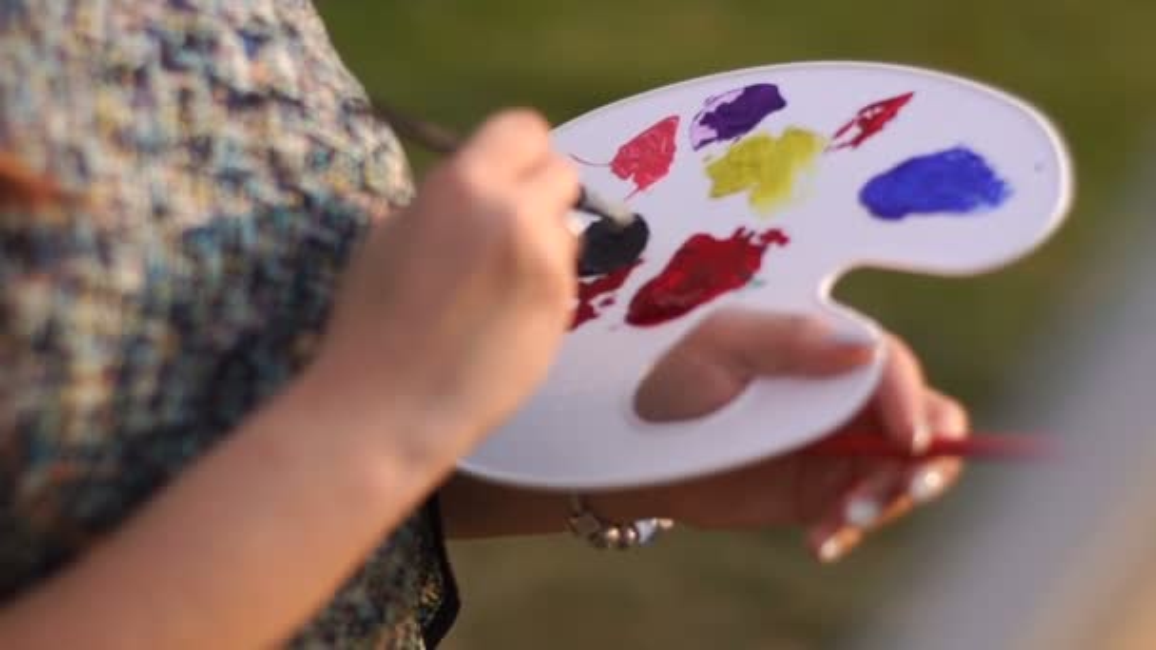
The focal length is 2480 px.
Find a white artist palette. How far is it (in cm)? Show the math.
Pixel: (793, 274)
Opposite edges: (474, 474), (1010, 97)
Apparent size = √((1010 - 474)² + (474 - 97)²) = 655 px
True size ≈ 24.7 cm
Distance = focal length · true size / apparent size = 2480 · 24.7 / 655 = 93.5 cm
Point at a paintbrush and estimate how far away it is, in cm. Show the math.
Pixel: (596, 238)
Opposite edges: (373, 103), (641, 253)
Apparent size = √((641 - 373)² + (253 - 103)²) = 307 px
True size ≈ 12.3 cm
Distance = focal length · true size / apparent size = 2480 · 12.3 / 307 = 99.4 cm
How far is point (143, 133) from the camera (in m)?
0.872
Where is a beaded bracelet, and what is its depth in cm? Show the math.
Pixel: (613, 529)
Opposite edges: (567, 519), (672, 527)
Apparent size = √((672 - 567)² + (527 - 519)²) = 105 px
True size ≈ 4.3 cm
Distance = focal length · true size / apparent size = 2480 · 4.3 / 105 = 101.6 cm
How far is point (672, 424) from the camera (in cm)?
90.3
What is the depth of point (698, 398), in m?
0.907
